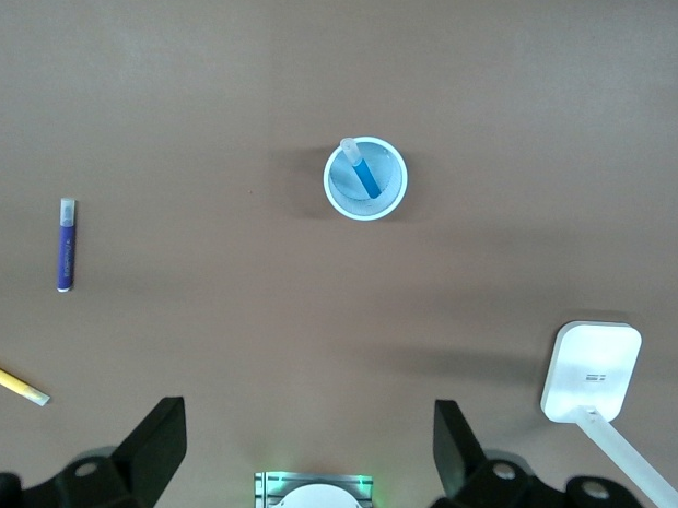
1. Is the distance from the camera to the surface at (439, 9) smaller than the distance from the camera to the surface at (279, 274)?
yes
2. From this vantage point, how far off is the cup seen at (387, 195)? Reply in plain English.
Around 512 millimetres.
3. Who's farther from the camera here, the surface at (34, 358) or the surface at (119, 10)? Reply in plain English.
I think the surface at (34, 358).
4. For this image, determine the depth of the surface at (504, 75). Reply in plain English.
It's 513 millimetres away.
